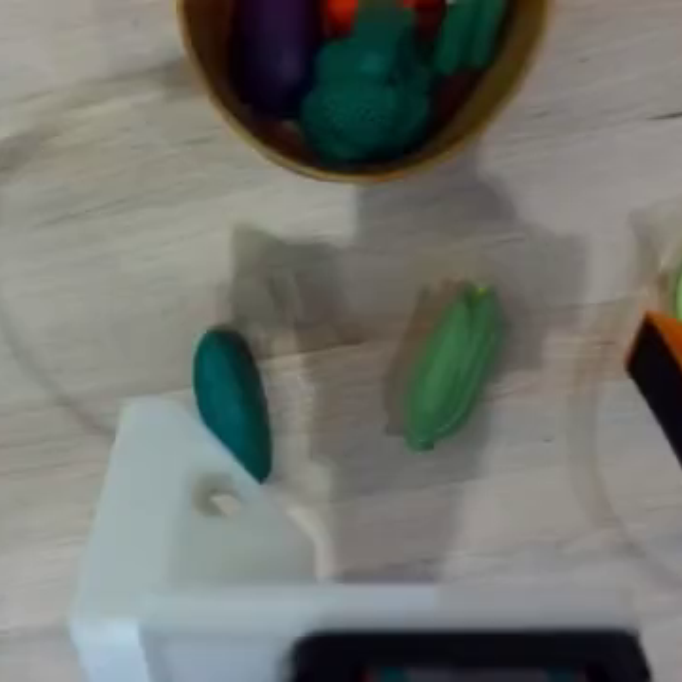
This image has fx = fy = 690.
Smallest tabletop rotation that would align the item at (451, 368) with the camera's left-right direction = 62°
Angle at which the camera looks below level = 83°
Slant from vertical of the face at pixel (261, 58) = 71°
